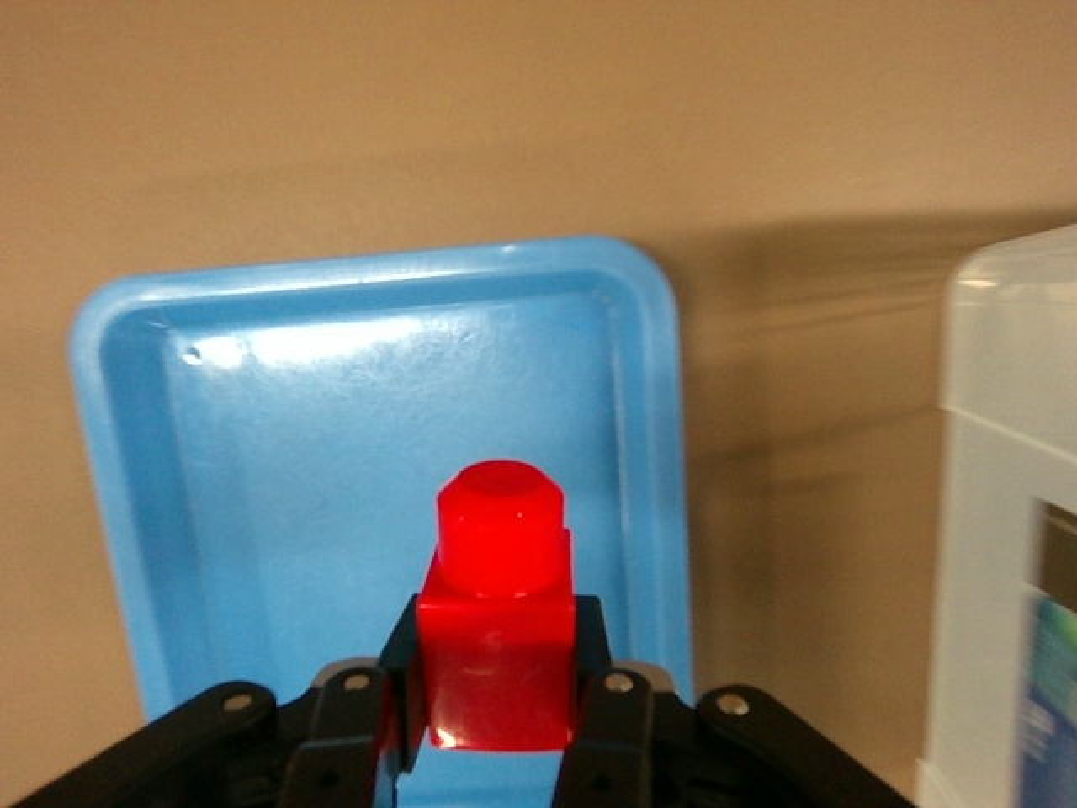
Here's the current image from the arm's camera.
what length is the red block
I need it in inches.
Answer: 2.4
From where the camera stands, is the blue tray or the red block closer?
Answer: red block
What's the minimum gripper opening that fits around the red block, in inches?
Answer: 1.2
